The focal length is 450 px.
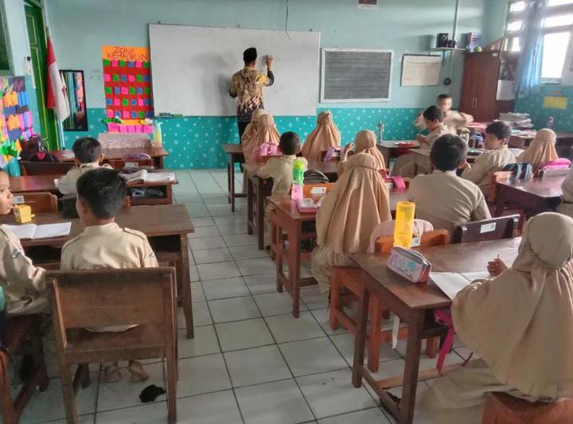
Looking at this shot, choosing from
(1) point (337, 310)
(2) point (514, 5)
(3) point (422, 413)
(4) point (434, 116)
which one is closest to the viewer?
(3) point (422, 413)

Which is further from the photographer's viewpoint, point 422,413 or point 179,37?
point 179,37

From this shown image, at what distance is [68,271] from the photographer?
1.58 m

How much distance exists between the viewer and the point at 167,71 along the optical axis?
6.67 m

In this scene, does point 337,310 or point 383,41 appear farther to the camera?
point 383,41

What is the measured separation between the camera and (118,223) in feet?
7.80

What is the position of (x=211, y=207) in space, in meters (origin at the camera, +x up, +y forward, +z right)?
(0.06, 5.28, -0.88)

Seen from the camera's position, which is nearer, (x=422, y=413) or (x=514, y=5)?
(x=422, y=413)

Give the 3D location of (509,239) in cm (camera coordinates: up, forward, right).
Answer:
(-14, 227, 112)

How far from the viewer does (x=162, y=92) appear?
6.73m

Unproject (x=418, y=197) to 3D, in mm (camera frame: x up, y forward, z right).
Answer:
(83, 2619, 764)

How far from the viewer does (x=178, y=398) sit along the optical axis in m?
2.14

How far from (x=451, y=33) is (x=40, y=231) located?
761 centimetres

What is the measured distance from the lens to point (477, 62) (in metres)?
7.57

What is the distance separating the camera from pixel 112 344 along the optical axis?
1.79m

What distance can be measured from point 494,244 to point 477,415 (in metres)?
0.86

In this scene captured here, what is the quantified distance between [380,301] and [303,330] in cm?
77

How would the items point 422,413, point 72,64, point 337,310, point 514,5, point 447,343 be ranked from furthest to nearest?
point 514,5, point 72,64, point 337,310, point 422,413, point 447,343

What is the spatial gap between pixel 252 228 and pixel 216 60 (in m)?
3.59

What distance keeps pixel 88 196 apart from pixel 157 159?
9.25ft

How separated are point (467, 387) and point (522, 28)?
707 cm

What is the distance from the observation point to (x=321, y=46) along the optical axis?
7293 mm

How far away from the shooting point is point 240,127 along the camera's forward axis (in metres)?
6.80
